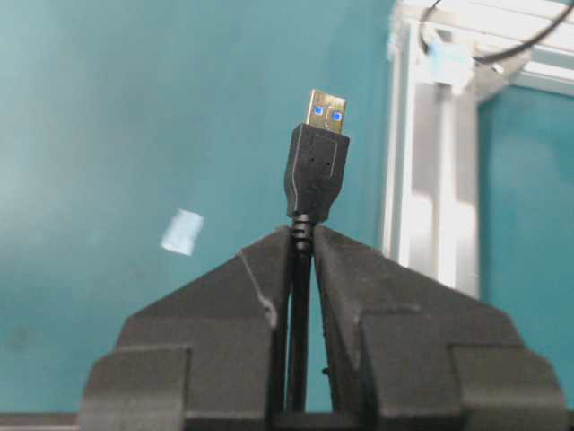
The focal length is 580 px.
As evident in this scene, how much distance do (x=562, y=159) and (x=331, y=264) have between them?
0.630ft

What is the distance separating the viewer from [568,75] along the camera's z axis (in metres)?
0.267

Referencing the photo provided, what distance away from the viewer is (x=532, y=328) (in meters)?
0.239

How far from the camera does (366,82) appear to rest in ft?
0.884

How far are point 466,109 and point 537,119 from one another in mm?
60

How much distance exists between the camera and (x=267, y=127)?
25.3 cm

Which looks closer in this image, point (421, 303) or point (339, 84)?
point (421, 303)

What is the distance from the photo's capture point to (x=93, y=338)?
0.691 ft

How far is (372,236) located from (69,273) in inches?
4.73

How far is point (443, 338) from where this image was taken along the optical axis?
0.081 metres

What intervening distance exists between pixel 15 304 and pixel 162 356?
0.507 ft

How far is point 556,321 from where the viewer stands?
0.792 ft

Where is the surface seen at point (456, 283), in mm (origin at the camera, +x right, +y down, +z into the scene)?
(62, 21, 209)

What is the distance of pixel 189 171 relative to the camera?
24.0cm

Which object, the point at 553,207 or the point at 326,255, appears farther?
the point at 553,207

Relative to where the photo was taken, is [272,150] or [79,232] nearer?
[79,232]

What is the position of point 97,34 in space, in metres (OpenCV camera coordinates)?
(-0.082, -0.083, 0.256)

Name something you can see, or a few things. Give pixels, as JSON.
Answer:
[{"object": "wire", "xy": [316, 171]}]
